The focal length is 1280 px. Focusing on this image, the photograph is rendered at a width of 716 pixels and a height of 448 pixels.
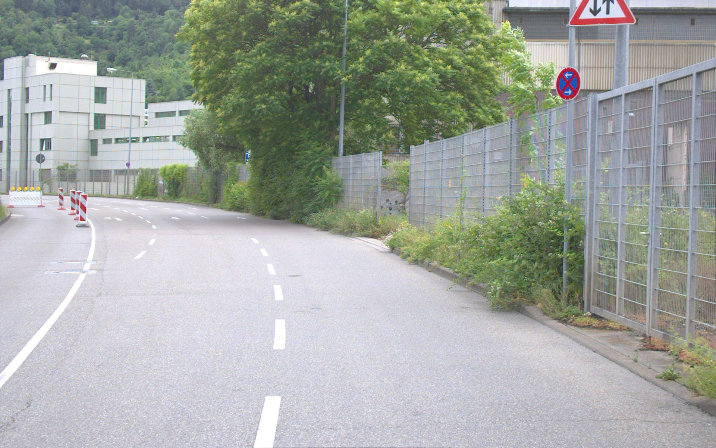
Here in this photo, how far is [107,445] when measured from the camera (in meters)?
7.78

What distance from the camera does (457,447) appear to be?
795cm

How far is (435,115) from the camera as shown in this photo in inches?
2259

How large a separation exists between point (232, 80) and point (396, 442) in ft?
147

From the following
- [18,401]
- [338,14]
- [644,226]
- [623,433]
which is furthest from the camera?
[338,14]

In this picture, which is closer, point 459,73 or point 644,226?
point 644,226

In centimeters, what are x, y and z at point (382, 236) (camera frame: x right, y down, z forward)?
(80, 50, 3819)

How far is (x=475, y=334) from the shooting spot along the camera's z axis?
14274 mm

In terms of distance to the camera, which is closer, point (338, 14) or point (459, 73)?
point (459, 73)

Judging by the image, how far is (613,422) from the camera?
8792 millimetres

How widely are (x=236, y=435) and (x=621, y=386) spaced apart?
150 inches

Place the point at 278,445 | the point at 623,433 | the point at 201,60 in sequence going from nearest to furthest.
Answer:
the point at 278,445 < the point at 623,433 < the point at 201,60

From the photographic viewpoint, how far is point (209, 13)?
5129 cm

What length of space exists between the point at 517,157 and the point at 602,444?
13.0 metres

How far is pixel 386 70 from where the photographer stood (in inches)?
1992

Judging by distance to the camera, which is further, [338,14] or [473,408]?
[338,14]

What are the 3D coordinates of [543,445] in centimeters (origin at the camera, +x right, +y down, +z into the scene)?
(119, 142, 810)

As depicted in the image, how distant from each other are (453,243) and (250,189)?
4546 centimetres

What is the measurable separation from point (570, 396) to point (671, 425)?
140 centimetres

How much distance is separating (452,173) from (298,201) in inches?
1061

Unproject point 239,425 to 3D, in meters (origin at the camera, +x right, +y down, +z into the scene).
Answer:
(-0.78, 1.37, 8.60)

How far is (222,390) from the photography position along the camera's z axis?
32.8ft

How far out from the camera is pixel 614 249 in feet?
48.7
